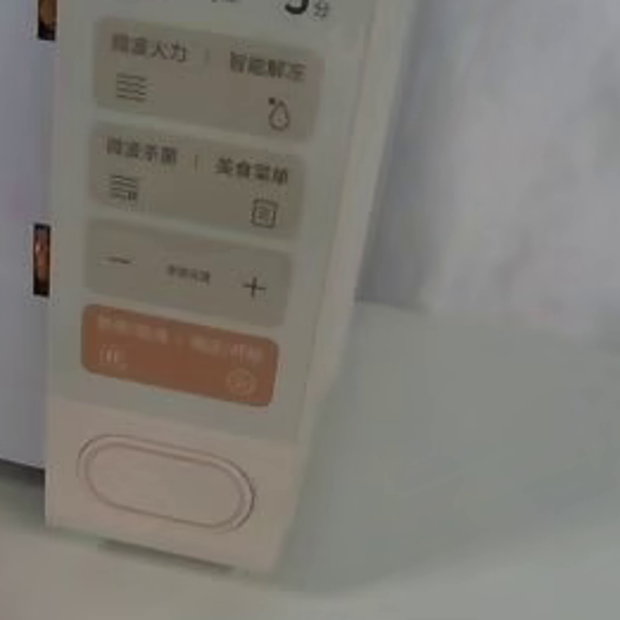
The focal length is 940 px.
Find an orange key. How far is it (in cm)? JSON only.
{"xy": [179, 359], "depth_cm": 27.4}
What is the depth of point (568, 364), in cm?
50.6
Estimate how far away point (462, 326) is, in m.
0.528
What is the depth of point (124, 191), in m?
0.252
